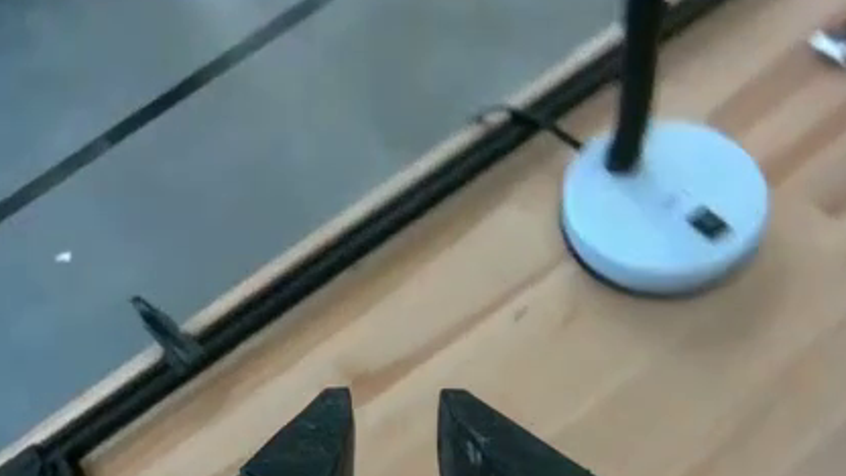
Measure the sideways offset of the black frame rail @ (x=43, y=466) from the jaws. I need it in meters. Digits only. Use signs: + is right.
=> -0.220
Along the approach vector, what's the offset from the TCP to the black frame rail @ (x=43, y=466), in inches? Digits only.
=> 11.8
